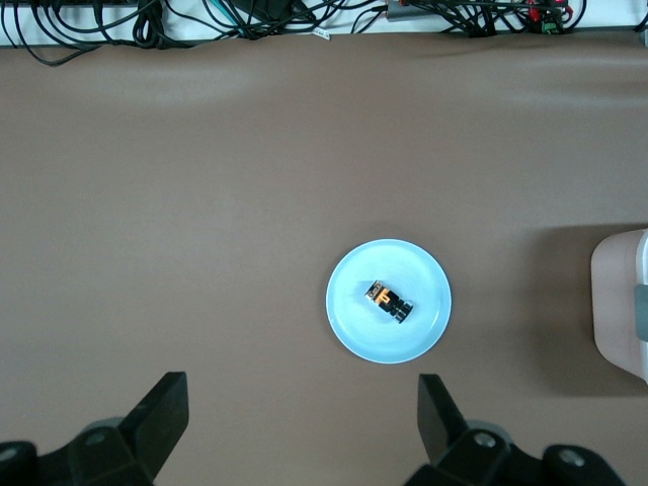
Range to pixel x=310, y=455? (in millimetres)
601mm
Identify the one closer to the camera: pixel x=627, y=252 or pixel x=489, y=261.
Pixel x=627, y=252
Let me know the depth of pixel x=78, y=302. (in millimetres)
626mm
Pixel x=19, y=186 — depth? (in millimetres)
636mm
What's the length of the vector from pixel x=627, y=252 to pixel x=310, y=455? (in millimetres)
522mm
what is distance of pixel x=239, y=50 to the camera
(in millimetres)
626mm
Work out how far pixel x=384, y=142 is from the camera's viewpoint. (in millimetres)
611mm
